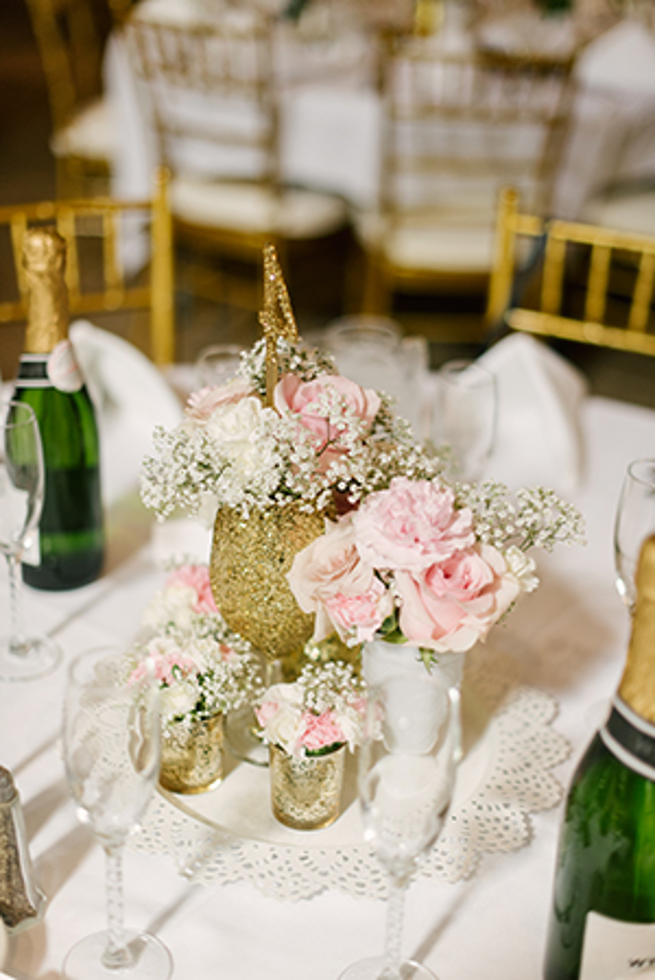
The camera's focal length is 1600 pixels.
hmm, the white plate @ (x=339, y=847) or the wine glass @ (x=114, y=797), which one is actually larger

the white plate

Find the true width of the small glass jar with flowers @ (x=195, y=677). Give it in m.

approximately 0.085 m

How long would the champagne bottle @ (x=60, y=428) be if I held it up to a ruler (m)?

approximately 0.304 m

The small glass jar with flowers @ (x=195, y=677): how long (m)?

approximately 0.156 m

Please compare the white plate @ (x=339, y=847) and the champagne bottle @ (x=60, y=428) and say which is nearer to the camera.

the white plate

